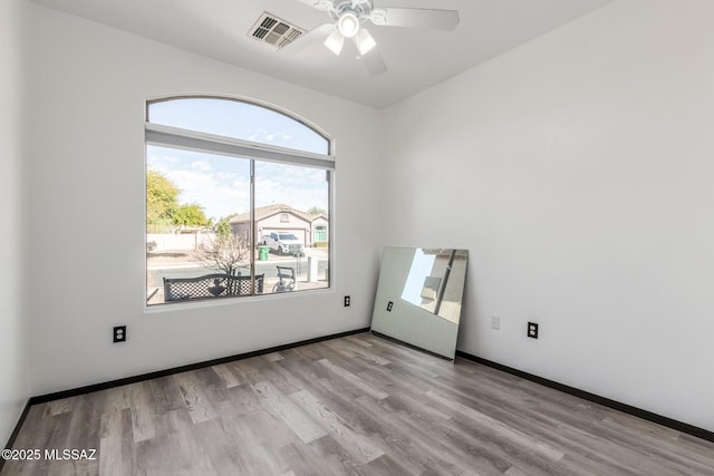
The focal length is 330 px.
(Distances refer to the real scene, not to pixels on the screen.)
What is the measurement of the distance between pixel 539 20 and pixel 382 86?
61.9 inches

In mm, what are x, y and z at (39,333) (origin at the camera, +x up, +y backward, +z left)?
(-677, -2350, 2241)

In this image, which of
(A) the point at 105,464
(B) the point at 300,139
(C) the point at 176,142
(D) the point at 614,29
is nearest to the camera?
(A) the point at 105,464

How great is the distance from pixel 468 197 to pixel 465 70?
4.14 feet

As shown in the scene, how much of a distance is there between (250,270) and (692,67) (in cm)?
371

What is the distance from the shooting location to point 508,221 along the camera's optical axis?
2.98 m

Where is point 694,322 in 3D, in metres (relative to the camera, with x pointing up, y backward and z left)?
(-0.51, -2.02, -2.05)

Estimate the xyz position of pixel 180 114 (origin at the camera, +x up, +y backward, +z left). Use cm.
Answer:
(110, -296, 158)

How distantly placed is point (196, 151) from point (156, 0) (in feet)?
3.69

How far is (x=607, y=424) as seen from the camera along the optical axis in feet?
7.00

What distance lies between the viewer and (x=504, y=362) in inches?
118

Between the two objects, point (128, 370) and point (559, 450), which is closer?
point (559, 450)

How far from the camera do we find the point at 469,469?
1.71m

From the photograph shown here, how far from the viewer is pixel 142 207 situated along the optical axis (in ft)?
8.98

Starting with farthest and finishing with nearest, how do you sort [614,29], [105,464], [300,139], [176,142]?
[300,139]
[176,142]
[614,29]
[105,464]

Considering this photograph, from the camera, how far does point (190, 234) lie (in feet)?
10.1

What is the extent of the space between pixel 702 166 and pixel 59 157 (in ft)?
13.9

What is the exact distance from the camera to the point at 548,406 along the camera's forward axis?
2355mm

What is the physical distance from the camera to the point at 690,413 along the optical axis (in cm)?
203

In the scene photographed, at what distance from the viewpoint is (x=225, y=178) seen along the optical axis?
3.24 m

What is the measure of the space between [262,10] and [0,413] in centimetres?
286

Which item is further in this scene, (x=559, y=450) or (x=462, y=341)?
(x=462, y=341)

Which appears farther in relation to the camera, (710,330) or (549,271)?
(549,271)
